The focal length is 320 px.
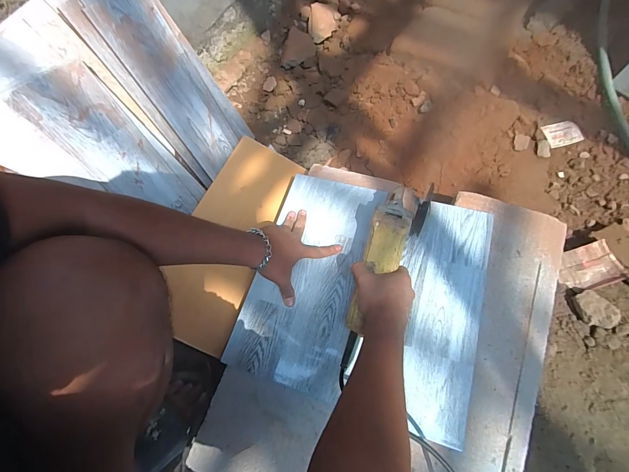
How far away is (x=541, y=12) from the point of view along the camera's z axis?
0.889m

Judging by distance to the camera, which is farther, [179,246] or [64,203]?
[179,246]

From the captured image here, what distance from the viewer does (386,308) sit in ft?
1.412

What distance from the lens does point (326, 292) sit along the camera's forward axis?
580mm

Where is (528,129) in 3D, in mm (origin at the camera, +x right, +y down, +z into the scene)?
(507, -253, 757)

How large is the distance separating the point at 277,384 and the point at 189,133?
20.09 inches

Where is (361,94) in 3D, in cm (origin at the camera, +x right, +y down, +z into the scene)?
(12.3, -36.7, 83.3)

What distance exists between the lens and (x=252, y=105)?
881mm

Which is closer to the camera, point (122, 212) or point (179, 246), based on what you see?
point (122, 212)

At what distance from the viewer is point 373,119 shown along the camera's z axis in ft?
2.652

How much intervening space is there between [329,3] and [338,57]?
0.200 meters

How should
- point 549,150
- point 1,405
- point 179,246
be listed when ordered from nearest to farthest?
point 1,405
point 179,246
point 549,150

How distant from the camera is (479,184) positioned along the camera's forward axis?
0.713m

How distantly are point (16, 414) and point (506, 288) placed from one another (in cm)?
64.2

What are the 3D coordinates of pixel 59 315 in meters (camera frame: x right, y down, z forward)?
(-0.204, 0.063, 0.255)

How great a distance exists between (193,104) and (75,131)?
212 mm

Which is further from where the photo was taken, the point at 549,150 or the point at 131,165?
the point at 549,150

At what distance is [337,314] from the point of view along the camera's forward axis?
563mm

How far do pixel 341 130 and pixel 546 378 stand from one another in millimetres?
669

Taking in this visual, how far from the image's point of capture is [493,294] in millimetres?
557

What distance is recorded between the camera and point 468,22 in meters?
0.842

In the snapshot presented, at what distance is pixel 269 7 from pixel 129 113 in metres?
0.547

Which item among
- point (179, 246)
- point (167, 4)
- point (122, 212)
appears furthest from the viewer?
point (167, 4)
